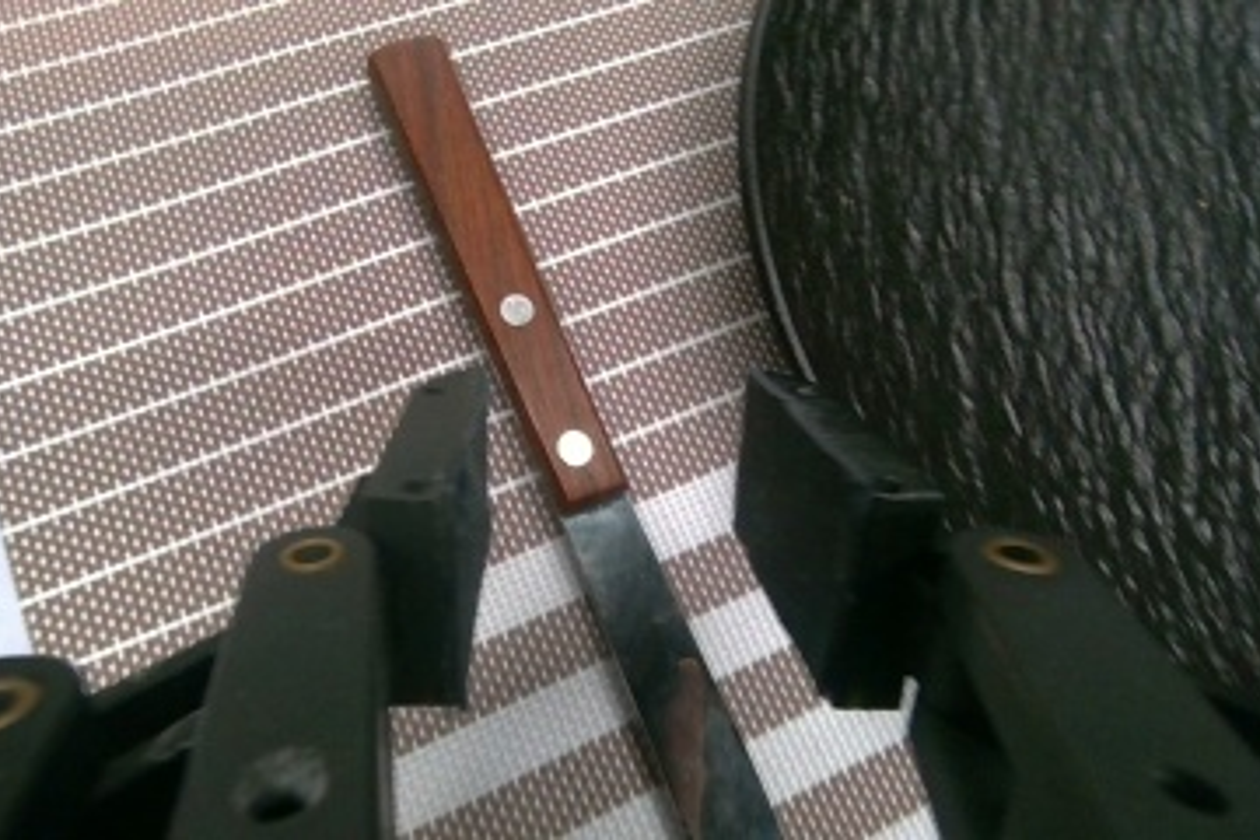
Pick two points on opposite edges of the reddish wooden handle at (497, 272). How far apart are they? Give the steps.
Real size ≈ 1.4 cm
Edge pixels: (462, 288), (532, 258)
Apparent size = √((532 − 462)² + (288 − 258)²) = 76 px
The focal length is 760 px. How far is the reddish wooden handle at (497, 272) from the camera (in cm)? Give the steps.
Distance = focal length × real size / apparent size = 760 × 1.4 / 76 = 14.0 cm
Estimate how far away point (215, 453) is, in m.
0.14
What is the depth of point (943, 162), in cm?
14.9
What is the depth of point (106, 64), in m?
0.15
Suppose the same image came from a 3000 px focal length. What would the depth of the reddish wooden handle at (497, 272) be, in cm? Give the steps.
Distance = focal length × real size / apparent size = 3000 × 1.4 / 76 = 55.3 cm
